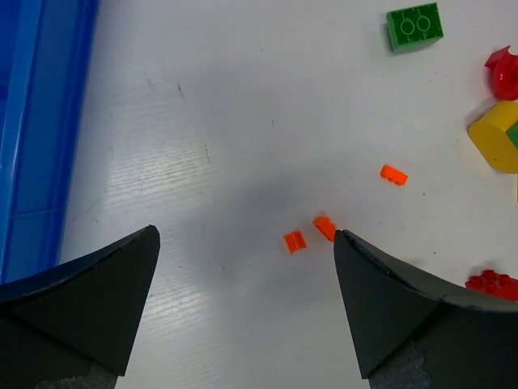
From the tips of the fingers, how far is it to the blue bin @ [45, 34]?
17.5 centimetres
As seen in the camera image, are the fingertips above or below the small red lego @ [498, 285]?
above
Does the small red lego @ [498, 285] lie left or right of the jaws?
right
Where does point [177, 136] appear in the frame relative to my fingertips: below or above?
above
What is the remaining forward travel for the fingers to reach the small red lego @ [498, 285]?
4.5 centimetres
